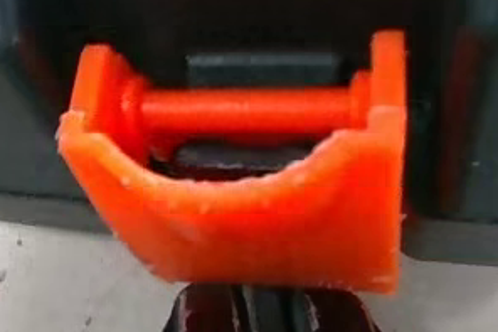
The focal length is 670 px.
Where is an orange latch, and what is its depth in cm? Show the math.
Position in the image: (315, 223)
Opposite edges: (66, 161), (402, 161)
Apparent size = 402 - 66 = 336 px
Physical size ≈ 2.7 cm
Distance = focal length * physical size / apparent size = 670 * 2.7 / 336 = 5.4 cm
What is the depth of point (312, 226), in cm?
5.9
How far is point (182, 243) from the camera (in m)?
0.063
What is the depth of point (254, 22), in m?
0.062
